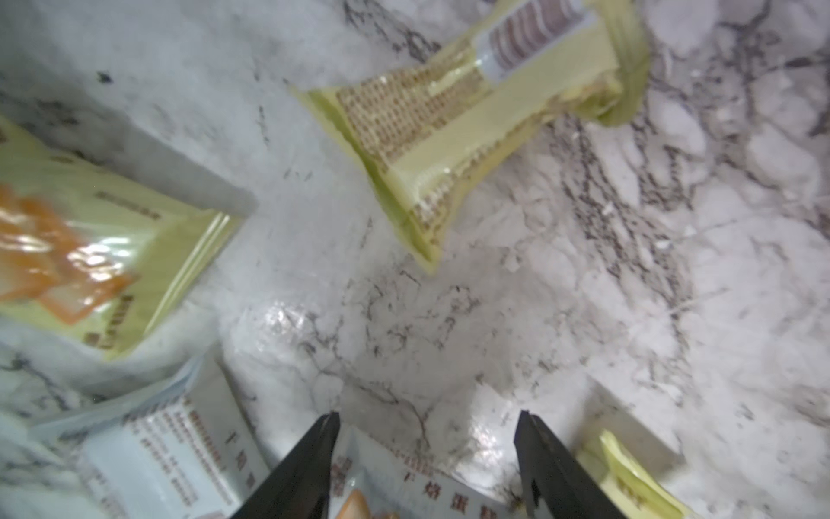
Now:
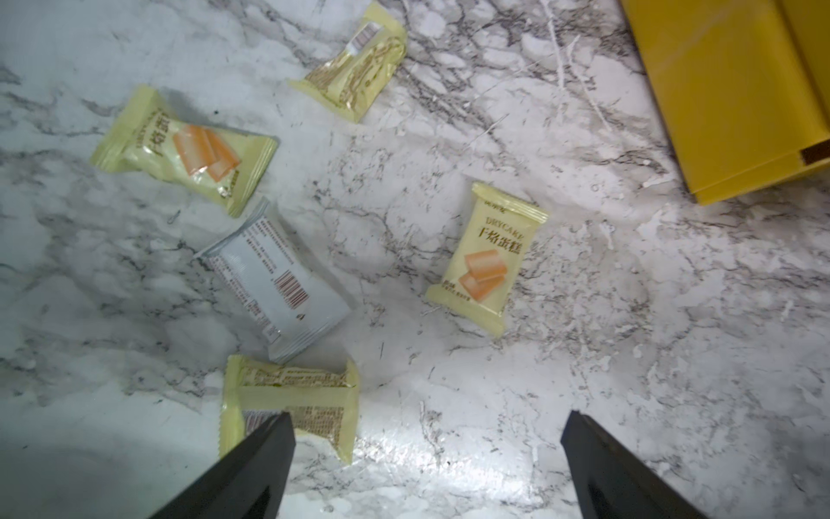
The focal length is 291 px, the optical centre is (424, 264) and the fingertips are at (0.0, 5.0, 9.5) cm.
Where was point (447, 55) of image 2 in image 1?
[678, 118]
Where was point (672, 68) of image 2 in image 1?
out of view
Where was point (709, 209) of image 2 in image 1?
out of view
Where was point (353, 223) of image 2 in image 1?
[366, 410]
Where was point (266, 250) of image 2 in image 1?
[180, 463]
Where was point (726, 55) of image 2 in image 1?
out of view
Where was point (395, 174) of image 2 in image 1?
[471, 344]
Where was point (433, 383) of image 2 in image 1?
out of view
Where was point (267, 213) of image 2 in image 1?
[194, 382]
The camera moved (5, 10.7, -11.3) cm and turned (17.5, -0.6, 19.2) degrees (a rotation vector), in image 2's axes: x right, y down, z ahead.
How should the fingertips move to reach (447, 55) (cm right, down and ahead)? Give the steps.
In image 1: (678, 118)
Lens distortion: small
Without the rotation = (678, 118) rotated by (-17.5, 0.6, -19.2) degrees = (609, 151)
Parallax in x = 609 - 447 = 162 px
Pixels from centre = 609 - 424 = 185 px
Depth = (focal length * move right - pixels from centre * move ahead) / parallax = (291 * 5 - 185 * (-11.3)) / 162 = (1455 - (-2090.5)) / 162 = 3545.5 / 162 = 21.9 cm
Right of the camera ~ 1.7 cm
Down from the camera ~ -14.8 cm
From the fingertips = (right, down, depth) - fingertips = (1.7, -14.8, 21.9) - (0.0, 5.0, 9.5) = (1.7, -19.8, 12.4) cm
Would closing now pinch that exact spot? no
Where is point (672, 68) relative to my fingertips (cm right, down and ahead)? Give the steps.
In image 1: out of view, so can't triangulate
Depth ~ 20.1 cm
Right of the camera ~ 17.2 cm
Down from the camera ~ -12.8 cm
From the fingertips = (right, down, depth) - fingertips = (17.2, -12.8, 20.1) - (0.0, 5.0, 9.5) = (17.2, -17.8, 10.6) cm
Would closing now pinch that exact spot? no
